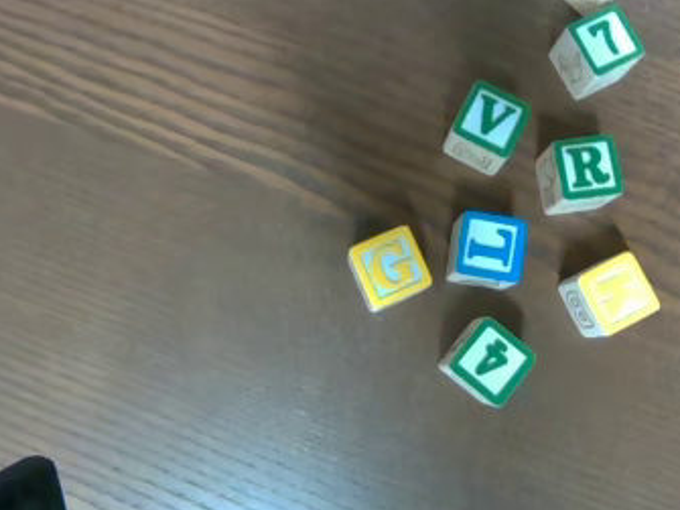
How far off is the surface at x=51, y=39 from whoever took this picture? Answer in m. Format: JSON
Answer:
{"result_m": 0.352}
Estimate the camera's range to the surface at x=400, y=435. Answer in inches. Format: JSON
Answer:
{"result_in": 12.6}
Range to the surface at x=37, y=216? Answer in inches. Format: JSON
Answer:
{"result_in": 13.3}
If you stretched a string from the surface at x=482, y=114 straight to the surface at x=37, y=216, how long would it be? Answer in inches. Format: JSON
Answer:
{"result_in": 8.9}
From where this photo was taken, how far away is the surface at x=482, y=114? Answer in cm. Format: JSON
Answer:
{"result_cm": 31.3}
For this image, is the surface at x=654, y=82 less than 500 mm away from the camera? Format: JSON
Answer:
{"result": true}
